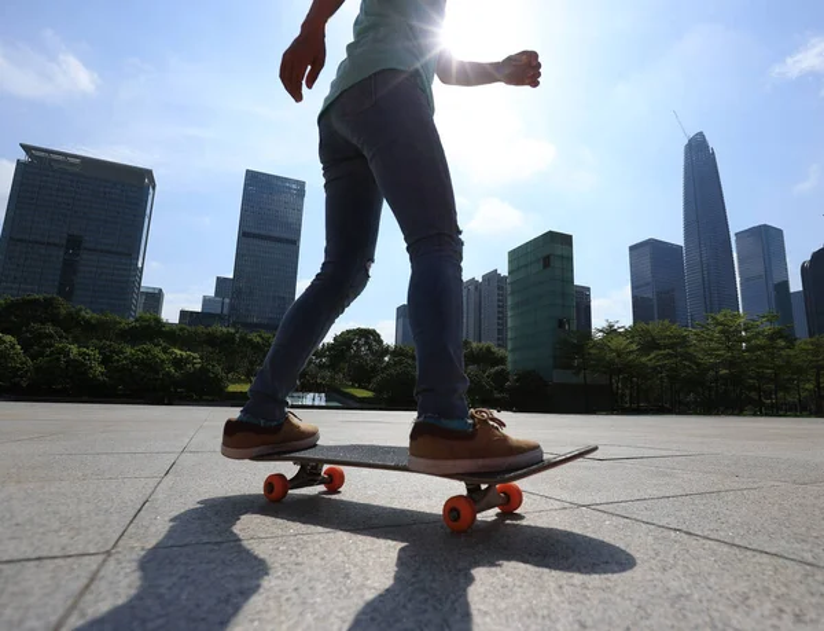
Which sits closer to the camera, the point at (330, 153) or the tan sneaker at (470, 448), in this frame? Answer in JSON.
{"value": "tan sneaker at (470, 448)"}

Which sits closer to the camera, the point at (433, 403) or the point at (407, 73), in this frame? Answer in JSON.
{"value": "point at (433, 403)"}

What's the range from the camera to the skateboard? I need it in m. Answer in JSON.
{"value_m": 1.24}

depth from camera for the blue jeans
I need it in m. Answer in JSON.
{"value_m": 1.30}

